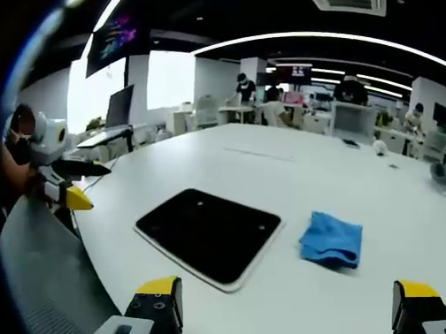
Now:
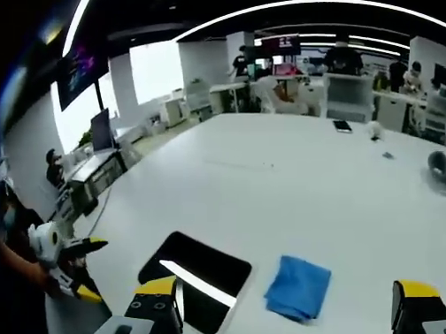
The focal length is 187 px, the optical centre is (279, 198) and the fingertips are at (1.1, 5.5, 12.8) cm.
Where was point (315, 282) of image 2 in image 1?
[350, 233]
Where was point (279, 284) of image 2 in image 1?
[312, 233]
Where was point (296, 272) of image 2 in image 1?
[331, 222]
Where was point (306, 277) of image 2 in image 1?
[341, 227]
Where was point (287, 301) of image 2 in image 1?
[324, 247]
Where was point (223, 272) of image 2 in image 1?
[245, 223]
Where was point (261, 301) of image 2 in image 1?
[292, 251]
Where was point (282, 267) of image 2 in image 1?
[314, 219]
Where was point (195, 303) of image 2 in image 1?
[209, 253]
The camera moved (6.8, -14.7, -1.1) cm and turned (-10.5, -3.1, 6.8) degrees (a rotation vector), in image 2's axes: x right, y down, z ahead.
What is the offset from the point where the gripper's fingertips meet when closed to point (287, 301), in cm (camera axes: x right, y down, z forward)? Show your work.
Same point in image 1: (324, 247)
Lens distortion: too large to triangulate
Depth by eye: about 25.6 cm
Right of the camera: about 1.2 cm
Down from the camera: about 15.8 cm
From the fingertips = (right, down, depth) - fingertips = (1.2, 15.8, 25.6) - (1.1, 5.5, 12.8) = (0.1, 10.3, 12.8) cm
Would closing now pinch that exact spot? no
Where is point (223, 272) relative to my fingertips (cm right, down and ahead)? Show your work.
Same point in image 1: (245, 223)
Lens distortion: too large to triangulate
Depth by eye: about 31.3 cm
Right of the camera: about -10.3 cm
Down from the camera: about 13.5 cm
From the fingertips = (right, down, depth) - fingertips = (-10.3, 13.5, 31.3) - (1.1, 5.5, 12.8) = (-11.4, 8.0, 18.5) cm
Would closing now pinch that exact spot? no
